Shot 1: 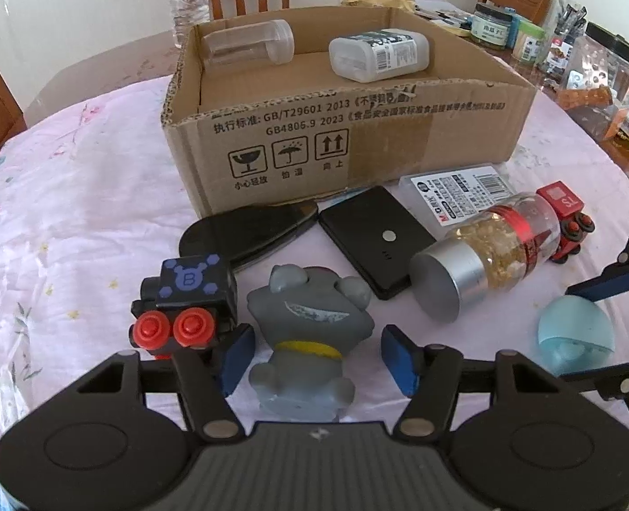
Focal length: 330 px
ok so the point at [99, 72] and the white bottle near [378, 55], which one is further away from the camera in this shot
The point at [99, 72]
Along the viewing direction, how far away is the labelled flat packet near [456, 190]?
About 21.3 centimeters
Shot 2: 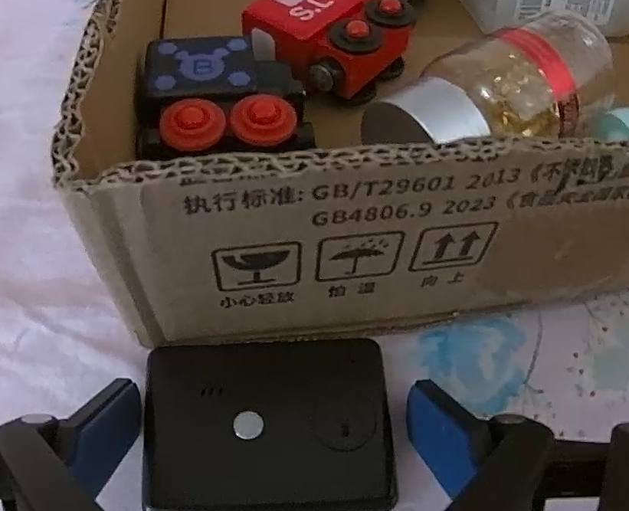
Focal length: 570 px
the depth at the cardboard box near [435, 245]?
About 13.7 centimeters
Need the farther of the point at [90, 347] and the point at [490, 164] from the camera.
The point at [90, 347]
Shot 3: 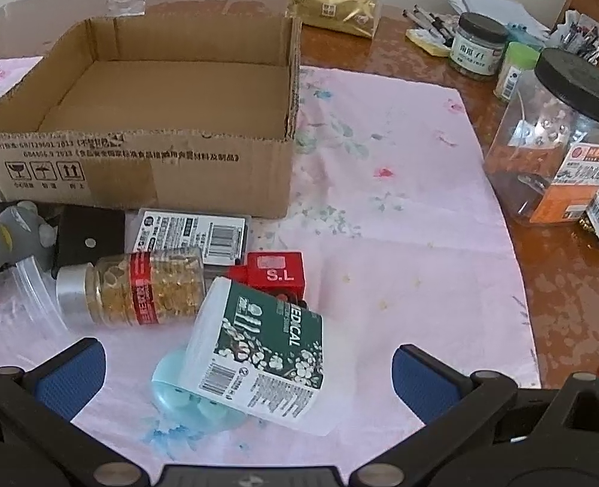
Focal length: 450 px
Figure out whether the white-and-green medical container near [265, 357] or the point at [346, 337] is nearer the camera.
The white-and-green medical container near [265, 357]
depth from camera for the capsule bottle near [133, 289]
About 24.7 centimeters
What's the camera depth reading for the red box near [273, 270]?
About 28.4 centimeters
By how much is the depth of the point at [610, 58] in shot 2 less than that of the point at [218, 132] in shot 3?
21.3 centimeters
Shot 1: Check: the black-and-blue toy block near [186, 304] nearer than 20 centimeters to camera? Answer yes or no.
Yes
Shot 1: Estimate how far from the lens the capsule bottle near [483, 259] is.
About 14.2 centimeters
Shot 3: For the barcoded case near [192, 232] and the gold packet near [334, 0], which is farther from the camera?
The gold packet
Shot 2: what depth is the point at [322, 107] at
About 20.3 centimeters
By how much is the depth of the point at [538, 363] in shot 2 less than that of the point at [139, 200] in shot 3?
15.3 centimeters
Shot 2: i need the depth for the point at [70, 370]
About 16.0 centimeters
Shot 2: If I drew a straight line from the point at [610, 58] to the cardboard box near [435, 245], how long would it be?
About 11.0 centimeters
